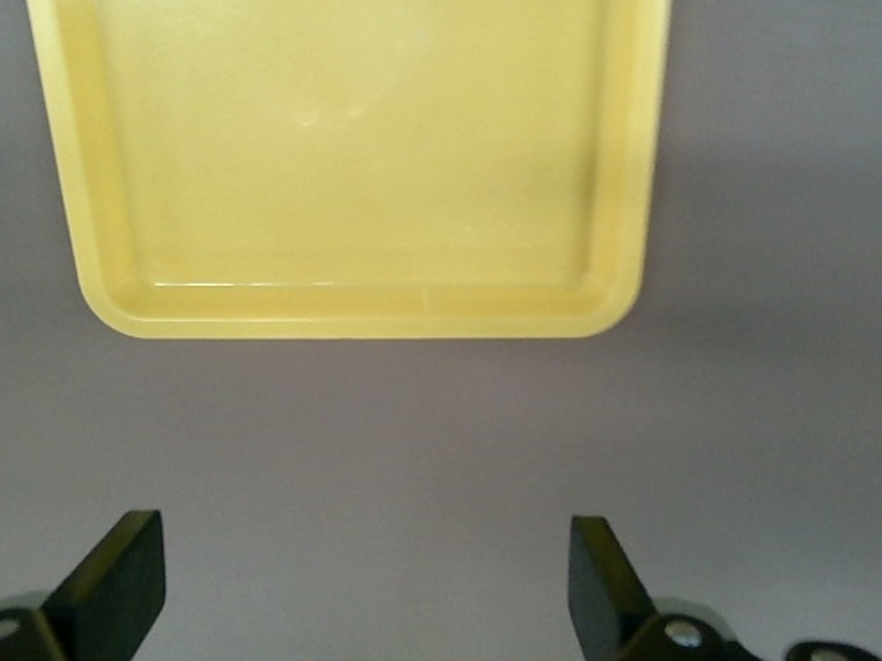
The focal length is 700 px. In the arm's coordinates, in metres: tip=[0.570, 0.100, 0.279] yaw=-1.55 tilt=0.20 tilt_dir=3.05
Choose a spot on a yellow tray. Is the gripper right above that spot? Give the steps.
Yellow tray: pixel (352, 76)
Going straight down, the gripper lands at: (406, 234)
Offset right in the image ≈ -0.030 m
Offset up in the image ≈ 0.095 m
Image right, in the arm's axes = (cos(yaw), sin(yaw)) = (cos(-1.55), sin(-1.55)) = (0.021, -1.000)
Image up, in the arm's axes = (-sin(yaw), cos(yaw)) = (1.000, 0.021)
Move = offset right × image right + offset up × image up = -0.030 × (0.021, -1.000) + 0.095 × (1.000, 0.021) = (0.094, 0.032) m
New position = tip + move = (0.570, 0.100) + (0.094, 0.032) = (0.664, 0.132) m
Distance to move = √(0.094² + 0.032²) = 0.099 m
Lined up (within 0.02 m)? 0.099 ≥ 0.02, so no
